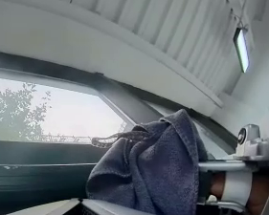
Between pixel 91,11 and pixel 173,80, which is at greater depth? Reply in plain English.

Pixel 173,80, it's more distant.

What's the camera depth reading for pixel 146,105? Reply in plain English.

Maybe 69 cm.

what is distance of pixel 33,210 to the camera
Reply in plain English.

Estimated at 6 cm.

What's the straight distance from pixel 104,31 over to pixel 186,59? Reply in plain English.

Straight line: 134 cm.

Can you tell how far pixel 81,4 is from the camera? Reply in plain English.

Maybe 96 cm.

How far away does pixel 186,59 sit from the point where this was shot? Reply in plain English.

I'd say 201 cm.

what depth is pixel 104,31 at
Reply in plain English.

The camera is 99 cm from pixel 104,31.

